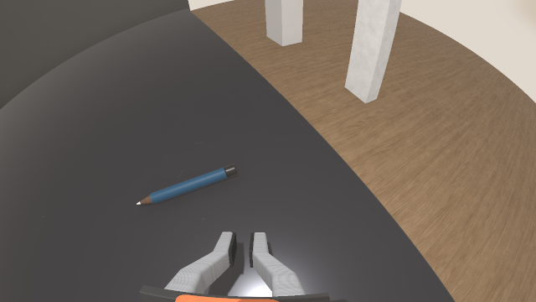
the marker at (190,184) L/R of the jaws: left
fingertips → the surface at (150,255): 96 millimetres
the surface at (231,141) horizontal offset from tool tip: left 23 millimetres
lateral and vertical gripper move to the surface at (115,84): left 293 millimetres; up 165 millimetres
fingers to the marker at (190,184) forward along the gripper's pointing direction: 57 millimetres
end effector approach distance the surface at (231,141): 110 millimetres
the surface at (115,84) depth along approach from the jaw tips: 253 millimetres
